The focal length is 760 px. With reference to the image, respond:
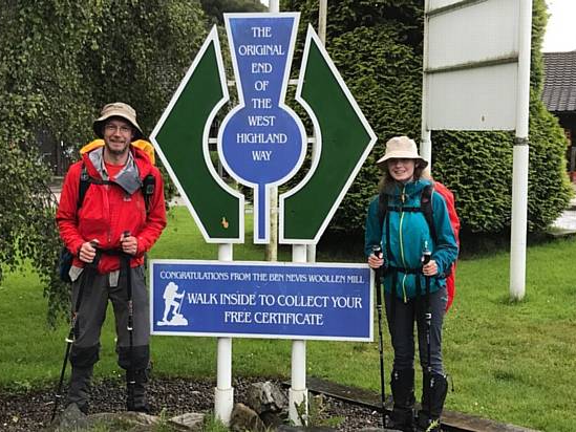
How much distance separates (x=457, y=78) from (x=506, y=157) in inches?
117

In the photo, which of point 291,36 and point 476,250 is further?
point 476,250

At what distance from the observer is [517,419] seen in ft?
16.4

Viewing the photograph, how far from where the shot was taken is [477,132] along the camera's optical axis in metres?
11.0

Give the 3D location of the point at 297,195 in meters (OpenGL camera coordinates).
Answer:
(0.05, 0.12, -4.34)

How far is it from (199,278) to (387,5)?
299 inches

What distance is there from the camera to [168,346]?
22.4ft

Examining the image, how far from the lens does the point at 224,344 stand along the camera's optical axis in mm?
4468

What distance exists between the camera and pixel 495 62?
8.00 meters

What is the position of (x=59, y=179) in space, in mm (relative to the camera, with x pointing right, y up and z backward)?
(-2481, 393, -8257)

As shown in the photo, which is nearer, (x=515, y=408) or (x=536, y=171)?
(x=515, y=408)

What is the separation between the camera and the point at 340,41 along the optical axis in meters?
11.0

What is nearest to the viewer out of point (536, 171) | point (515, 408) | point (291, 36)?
point (291, 36)

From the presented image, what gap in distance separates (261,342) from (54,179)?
2.40 m

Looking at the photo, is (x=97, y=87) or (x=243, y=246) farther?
(x=243, y=246)

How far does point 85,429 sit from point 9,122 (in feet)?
6.38

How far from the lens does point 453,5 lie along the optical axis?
8556 millimetres

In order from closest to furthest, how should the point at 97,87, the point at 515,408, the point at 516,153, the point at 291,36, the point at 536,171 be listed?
1. the point at 291,36
2. the point at 515,408
3. the point at 97,87
4. the point at 516,153
5. the point at 536,171

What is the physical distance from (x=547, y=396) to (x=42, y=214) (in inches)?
149

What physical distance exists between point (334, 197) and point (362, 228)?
651cm

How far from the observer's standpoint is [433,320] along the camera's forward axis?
426cm

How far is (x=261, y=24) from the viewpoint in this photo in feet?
14.1

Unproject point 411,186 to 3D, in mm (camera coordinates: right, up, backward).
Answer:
(676, 163, -4181)
